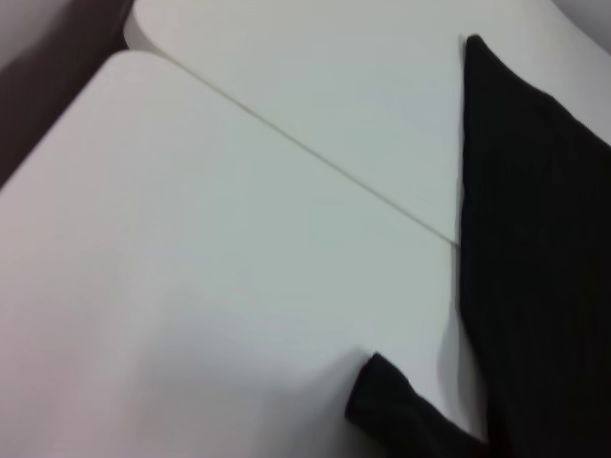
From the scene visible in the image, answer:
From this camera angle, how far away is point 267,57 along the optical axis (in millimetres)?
391

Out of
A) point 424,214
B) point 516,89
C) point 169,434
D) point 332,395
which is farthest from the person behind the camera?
point 516,89

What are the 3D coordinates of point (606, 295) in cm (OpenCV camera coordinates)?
(22.4, 4.9, 45.9)

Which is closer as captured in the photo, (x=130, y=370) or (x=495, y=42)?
(x=130, y=370)

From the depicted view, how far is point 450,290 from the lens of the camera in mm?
363

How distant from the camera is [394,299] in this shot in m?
0.331

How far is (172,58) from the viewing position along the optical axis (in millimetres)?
337

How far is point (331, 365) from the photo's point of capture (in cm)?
28.2

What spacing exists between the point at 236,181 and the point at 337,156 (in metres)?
0.082

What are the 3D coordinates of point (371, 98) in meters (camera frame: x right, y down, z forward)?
(0.046, -0.092, 0.434)

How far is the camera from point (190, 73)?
1.118 ft

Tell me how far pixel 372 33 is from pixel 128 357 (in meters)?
0.349

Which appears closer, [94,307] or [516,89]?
[94,307]

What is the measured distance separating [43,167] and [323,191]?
0.151 meters

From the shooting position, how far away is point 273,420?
0.821 ft

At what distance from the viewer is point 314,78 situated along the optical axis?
40.6cm

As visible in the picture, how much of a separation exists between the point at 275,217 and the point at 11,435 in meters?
0.161

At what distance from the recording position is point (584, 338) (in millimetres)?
410

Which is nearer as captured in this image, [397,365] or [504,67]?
[397,365]

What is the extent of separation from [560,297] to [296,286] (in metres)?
0.218

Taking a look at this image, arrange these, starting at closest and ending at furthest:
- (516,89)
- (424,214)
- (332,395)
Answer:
1. (332,395)
2. (424,214)
3. (516,89)

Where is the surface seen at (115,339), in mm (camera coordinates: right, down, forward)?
(-72, 42, 232)

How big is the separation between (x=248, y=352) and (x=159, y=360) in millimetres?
40
